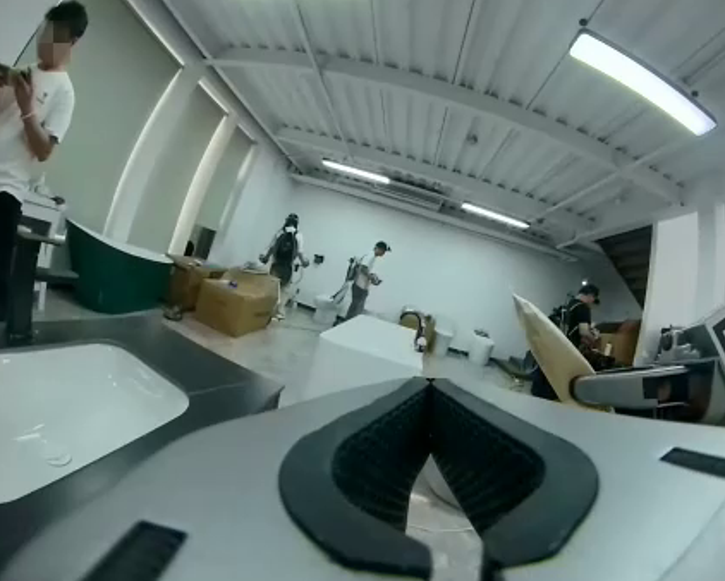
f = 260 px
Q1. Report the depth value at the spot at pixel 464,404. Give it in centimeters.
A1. approximately 9.4 centimeters

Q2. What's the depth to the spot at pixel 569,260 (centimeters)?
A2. approximately 428.4 centimeters

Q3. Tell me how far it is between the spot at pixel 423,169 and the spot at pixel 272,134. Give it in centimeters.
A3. approximately 265.0 centimeters

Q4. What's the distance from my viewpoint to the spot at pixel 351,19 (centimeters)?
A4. approximately 150.0 centimeters

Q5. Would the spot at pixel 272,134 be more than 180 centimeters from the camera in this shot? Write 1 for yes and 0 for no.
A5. 1

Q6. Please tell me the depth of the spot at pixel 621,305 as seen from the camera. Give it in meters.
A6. approximately 3.695 meters

